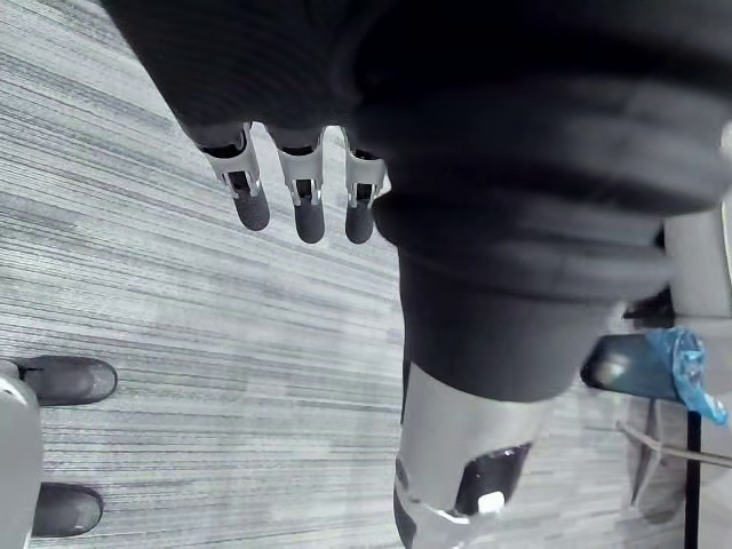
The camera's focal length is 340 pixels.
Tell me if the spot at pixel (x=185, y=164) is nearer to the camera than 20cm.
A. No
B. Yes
A. No
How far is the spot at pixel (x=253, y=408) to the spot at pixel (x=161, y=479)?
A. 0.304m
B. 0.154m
B. 0.154m
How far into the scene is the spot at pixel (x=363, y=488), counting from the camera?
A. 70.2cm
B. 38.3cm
A. 70.2cm
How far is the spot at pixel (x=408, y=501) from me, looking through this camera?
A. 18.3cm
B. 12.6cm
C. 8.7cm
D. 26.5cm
C. 8.7cm
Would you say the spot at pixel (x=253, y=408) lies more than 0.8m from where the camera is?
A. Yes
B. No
B. No
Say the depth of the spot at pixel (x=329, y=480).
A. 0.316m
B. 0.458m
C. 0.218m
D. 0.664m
D. 0.664m
